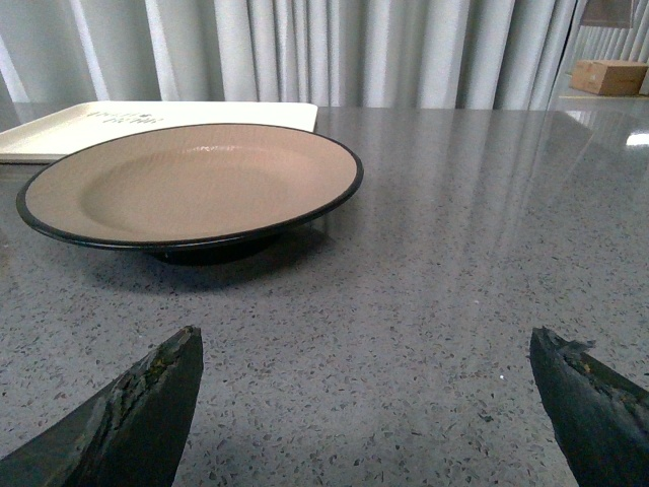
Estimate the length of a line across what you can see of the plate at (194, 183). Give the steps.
Physical span ≈ 20.6 cm
Opposite edges: (16, 202), (359, 186)
Apparent span = √((359 − 16)² + (202 − 186)²) = 343 px
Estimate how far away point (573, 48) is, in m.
0.655
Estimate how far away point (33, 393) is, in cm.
17.4
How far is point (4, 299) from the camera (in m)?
0.229
